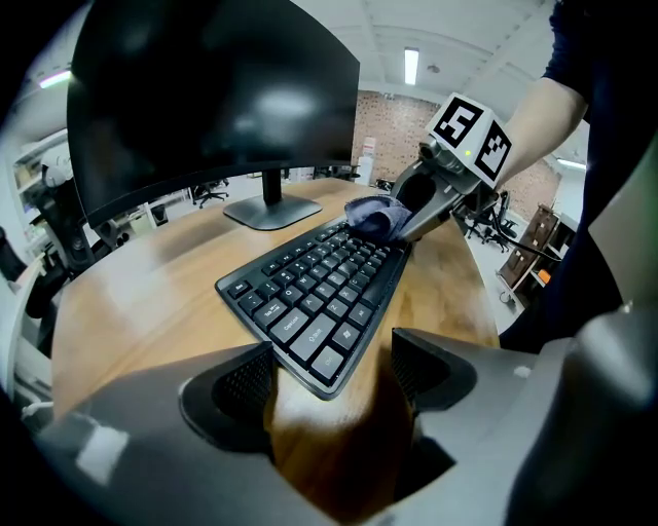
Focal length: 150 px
Question: Is the distance from the camera to the spot at x=290, y=236 greater than the distance to the spot at x=377, y=349?
Answer: Yes.

Question: How far does the spot at x=333, y=335 lie from the point of view of this shot (m)?
Answer: Relative to the camera, the spot at x=333, y=335 sits at a depth of 0.113 m.

Question: Distance, the spot at x=333, y=335 to the spot at x=451, y=236 (m)?
Answer: The real-world distance between the spot at x=333, y=335 and the spot at x=451, y=236 is approximately 0.394 m.

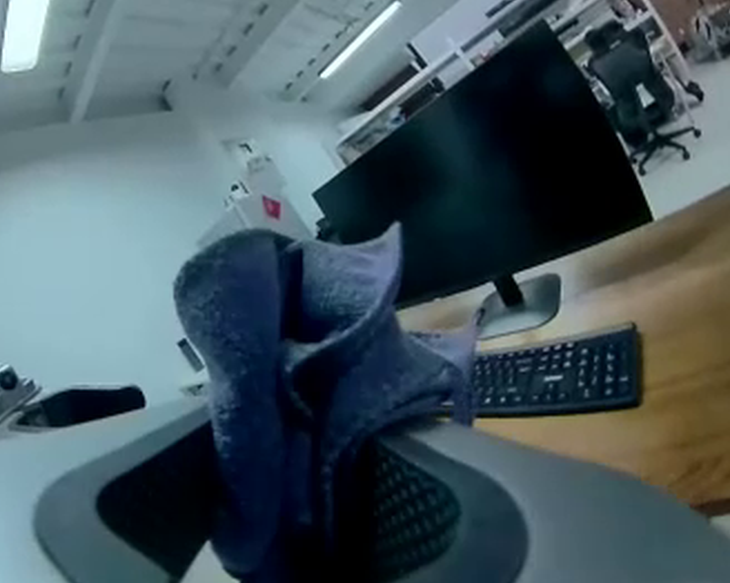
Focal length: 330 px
Question: Is the distance from the camera to the spot at x=125, y=34 greater than the distance to the spot at x=225, y=36?
Answer: No.

Question: How far does the spot at x=261, y=466 lie from the point of view of this shot (m)?
Answer: Relative to the camera, the spot at x=261, y=466 sits at a depth of 0.085 m.

Question: Distance, the spot at x=34, y=143 to the spot at x=225, y=36 (m)?
Answer: The real-world distance between the spot at x=34, y=143 and the spot at x=225, y=36 is approximately 1.820 m.

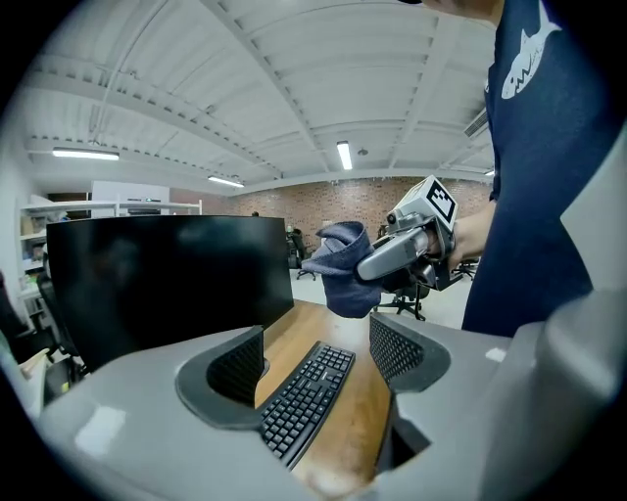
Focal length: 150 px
Question: Is the distance from the camera to the spot at x=408, y=182 greater than the distance to the spot at x=356, y=327?
Answer: Yes.

Question: How far does the spot at x=343, y=265 lie from the point of view of this shot (m)?
Answer: Relative to the camera, the spot at x=343, y=265 sits at a depth of 0.165 m.

Question: Distance, the spot at x=408, y=182 to the spot at x=291, y=301 (m)?
Answer: The real-world distance between the spot at x=408, y=182 and the spot at x=291, y=301 is approximately 4.332 m.

